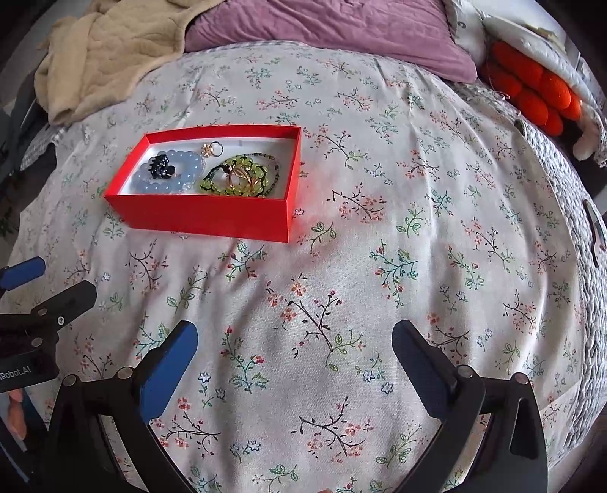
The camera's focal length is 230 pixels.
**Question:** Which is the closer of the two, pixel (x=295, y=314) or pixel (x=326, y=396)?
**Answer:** Pixel (x=326, y=396).

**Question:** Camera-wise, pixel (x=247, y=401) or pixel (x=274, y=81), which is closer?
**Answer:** Pixel (x=247, y=401).

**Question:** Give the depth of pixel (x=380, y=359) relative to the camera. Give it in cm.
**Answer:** ~15.5 cm.

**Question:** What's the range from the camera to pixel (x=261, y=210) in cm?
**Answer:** ~16.0 cm.

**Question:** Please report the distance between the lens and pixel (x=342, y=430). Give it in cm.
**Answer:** ~12.9 cm.

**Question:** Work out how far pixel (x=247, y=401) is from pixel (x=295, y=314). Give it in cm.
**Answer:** ~7.4 cm.

